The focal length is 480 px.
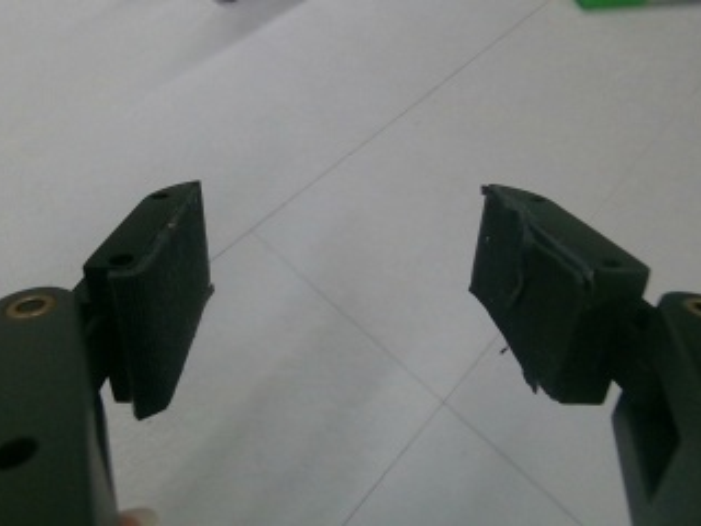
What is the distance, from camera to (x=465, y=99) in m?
0.234

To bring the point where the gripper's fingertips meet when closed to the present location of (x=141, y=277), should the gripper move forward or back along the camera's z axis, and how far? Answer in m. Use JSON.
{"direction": "back", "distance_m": 0.034}

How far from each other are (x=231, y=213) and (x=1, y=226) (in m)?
0.087

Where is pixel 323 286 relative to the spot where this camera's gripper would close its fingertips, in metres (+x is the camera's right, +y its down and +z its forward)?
(-0.006, 0.013, 0.067)

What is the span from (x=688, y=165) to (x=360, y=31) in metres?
0.170

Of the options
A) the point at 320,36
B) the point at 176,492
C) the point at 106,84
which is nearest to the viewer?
the point at 176,492

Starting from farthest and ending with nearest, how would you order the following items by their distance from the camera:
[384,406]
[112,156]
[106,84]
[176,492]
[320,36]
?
[320,36] > [106,84] > [112,156] > [384,406] > [176,492]

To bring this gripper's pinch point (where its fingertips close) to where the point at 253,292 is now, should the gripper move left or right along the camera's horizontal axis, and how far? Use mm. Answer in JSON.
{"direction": "left", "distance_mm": 31}

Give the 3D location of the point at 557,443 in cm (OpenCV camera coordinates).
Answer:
(6.6, 5.8, 15.7)

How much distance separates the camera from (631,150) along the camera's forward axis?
0.744 feet

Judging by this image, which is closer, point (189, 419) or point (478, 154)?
point (189, 419)

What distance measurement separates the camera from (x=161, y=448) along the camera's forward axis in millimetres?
139

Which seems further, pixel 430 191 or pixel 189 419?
pixel 430 191

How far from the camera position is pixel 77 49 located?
22.4 cm

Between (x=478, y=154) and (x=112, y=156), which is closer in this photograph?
(x=112, y=156)

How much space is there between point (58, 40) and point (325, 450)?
0.233m

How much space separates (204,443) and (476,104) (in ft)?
0.626

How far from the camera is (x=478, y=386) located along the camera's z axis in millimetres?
163

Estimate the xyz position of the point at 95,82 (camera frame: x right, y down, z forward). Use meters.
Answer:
(-0.120, -0.085, 0.214)

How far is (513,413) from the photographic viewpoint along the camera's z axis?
0.524ft

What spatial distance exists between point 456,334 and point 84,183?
0.157 metres

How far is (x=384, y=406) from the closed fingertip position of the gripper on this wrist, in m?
0.072

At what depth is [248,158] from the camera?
0.661 ft

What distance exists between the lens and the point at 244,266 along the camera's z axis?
175mm

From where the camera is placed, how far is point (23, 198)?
17.7 cm

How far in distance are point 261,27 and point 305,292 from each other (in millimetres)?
159

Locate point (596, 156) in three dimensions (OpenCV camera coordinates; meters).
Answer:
(0.110, -0.048, 0.222)
